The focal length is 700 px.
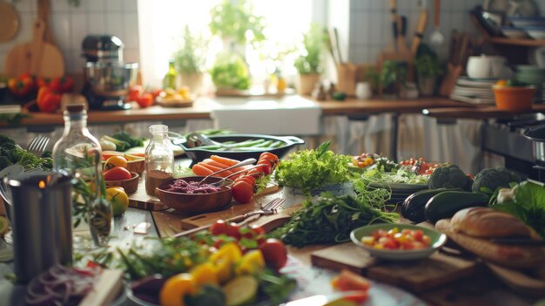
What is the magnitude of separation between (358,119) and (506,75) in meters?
1.11

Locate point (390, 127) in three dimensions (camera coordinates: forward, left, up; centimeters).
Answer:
(468, -79, 17)

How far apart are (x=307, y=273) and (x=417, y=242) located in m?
0.27

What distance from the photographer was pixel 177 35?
209 inches

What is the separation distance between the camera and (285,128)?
464 cm

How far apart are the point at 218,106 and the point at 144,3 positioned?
1.16 m

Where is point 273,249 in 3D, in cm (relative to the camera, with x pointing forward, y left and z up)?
(159, 0, -22)

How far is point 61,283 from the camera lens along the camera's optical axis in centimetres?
142

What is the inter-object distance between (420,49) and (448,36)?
0.34 meters

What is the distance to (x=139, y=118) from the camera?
4469mm

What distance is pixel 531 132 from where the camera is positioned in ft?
10.2

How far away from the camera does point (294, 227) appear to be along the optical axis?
1896 millimetres

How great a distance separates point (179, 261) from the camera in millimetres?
1451

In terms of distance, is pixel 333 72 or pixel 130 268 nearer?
pixel 130 268

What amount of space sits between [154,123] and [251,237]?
2927mm

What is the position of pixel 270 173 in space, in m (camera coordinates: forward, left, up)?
(2.47, 0.01, -0.07)

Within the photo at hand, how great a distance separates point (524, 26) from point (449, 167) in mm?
2716

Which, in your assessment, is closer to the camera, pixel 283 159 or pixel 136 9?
pixel 283 159

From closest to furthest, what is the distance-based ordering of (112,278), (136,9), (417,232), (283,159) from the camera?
(112,278), (417,232), (283,159), (136,9)

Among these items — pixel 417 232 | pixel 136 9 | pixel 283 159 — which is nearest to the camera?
pixel 417 232

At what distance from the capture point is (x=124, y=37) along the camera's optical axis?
508 cm

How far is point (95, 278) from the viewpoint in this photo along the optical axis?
1442 mm

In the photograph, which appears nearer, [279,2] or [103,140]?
[103,140]
